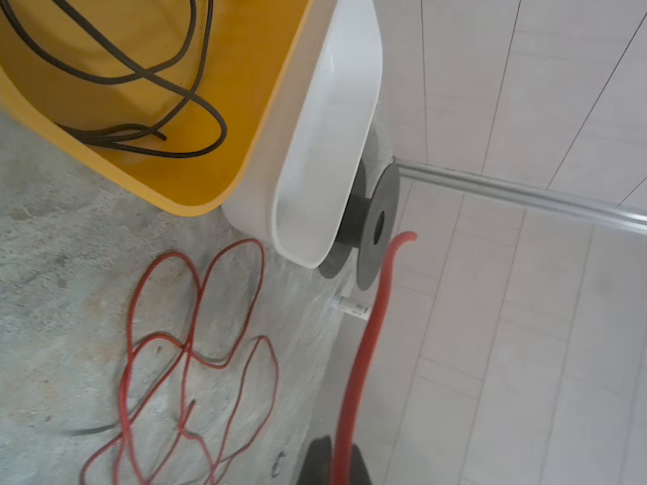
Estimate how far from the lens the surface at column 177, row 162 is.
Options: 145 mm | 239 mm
239 mm
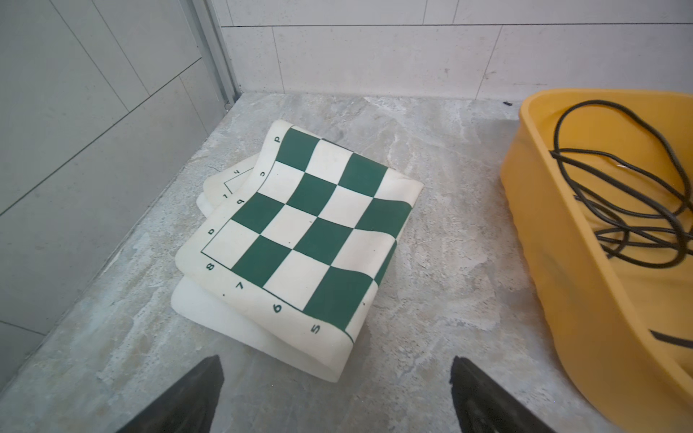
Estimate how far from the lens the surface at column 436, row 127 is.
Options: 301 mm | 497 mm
301 mm
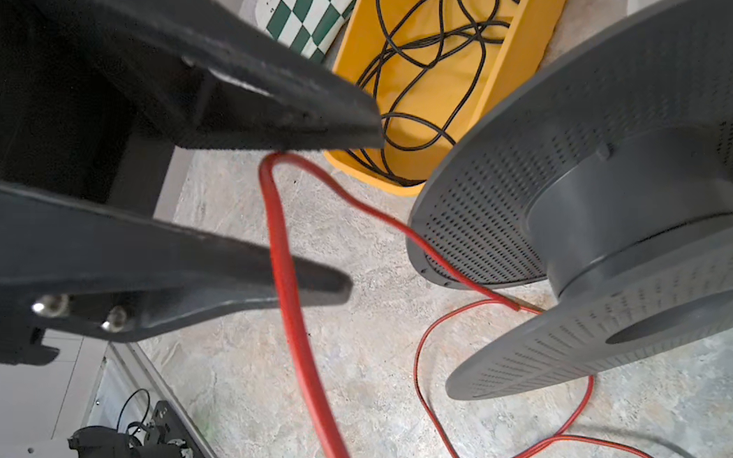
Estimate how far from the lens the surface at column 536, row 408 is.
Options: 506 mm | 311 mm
311 mm
